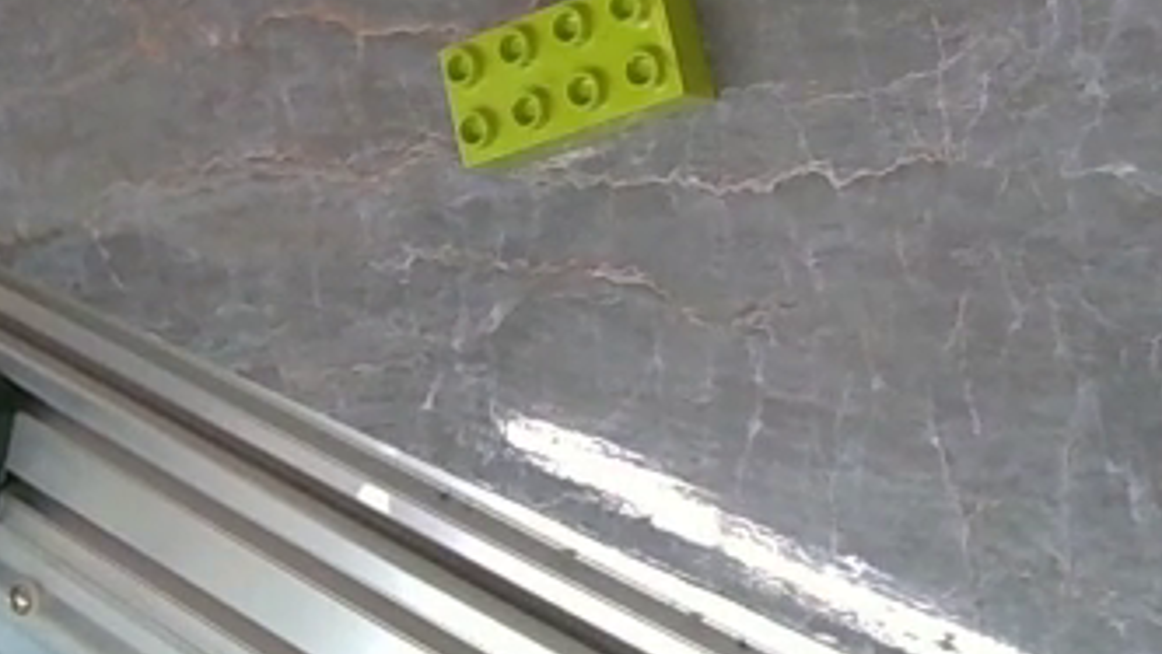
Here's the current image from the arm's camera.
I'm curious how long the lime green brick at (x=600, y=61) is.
0.066 metres
